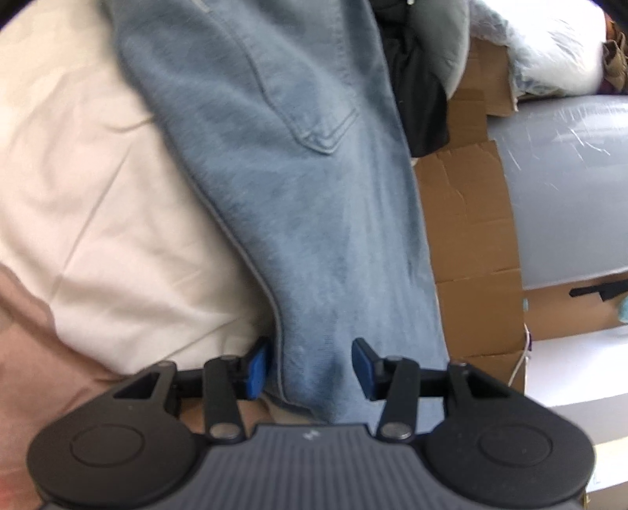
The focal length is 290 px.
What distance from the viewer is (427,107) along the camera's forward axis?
0.336 m

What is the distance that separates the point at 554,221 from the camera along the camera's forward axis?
518 millimetres

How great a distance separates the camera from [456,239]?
2.079ft

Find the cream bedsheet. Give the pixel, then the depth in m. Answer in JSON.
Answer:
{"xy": [98, 204], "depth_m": 0.079}

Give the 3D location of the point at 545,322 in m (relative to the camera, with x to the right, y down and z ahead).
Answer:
(0.734, 0.168, 0.688)

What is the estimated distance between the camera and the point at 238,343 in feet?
0.432

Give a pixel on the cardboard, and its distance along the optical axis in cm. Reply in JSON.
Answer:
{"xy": [467, 243], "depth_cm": 62.2}

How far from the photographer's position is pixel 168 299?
101mm

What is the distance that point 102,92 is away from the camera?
75 mm

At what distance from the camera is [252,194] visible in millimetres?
123

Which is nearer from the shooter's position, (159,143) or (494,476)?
(494,476)

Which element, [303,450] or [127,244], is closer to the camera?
[303,450]

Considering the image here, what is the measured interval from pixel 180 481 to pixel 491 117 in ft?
2.502

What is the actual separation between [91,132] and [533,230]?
0.779m

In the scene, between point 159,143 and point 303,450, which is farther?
point 159,143

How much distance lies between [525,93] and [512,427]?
0.700 metres

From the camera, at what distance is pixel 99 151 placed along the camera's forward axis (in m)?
0.078

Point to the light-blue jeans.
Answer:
[298, 204]

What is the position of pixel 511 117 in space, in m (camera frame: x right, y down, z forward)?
(0.456, -0.350, 0.482)

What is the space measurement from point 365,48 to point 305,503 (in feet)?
1.059
